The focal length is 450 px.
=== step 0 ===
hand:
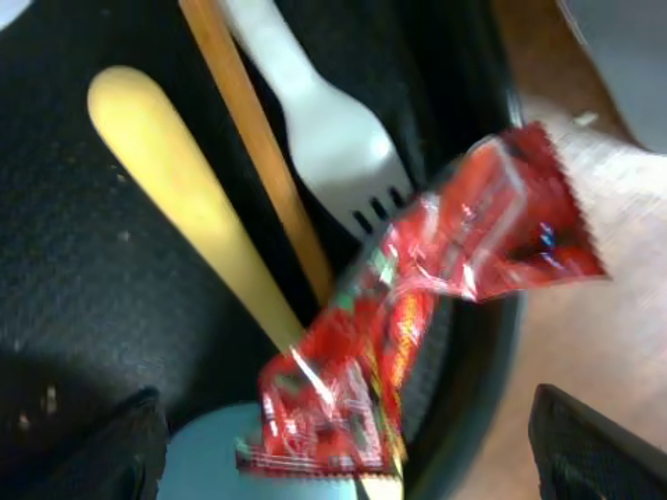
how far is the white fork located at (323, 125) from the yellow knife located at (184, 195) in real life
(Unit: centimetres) 4.3cm
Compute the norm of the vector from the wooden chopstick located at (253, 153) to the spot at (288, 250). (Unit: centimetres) 3.5cm
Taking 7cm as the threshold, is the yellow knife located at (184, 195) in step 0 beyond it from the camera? yes
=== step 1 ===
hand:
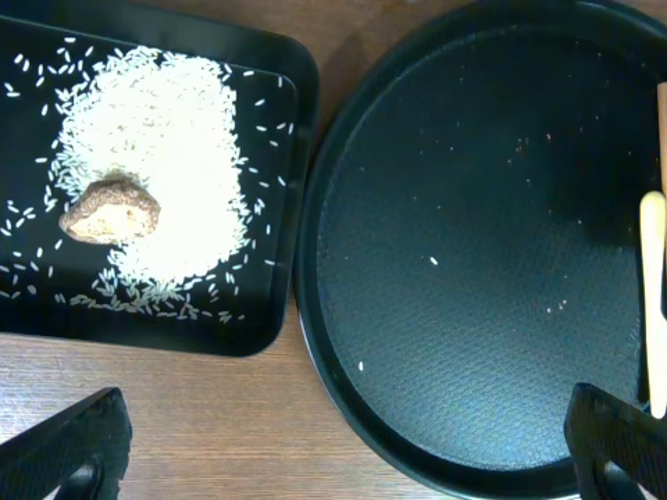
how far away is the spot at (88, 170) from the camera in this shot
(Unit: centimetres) 28.4cm
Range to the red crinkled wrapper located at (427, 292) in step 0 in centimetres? 11.7cm
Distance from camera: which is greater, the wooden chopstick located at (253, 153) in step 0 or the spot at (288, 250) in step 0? the spot at (288, 250) in step 0
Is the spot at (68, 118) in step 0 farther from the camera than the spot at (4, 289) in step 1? no
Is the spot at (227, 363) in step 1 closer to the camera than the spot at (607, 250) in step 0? no
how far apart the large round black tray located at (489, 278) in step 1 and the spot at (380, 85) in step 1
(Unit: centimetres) 15.7cm
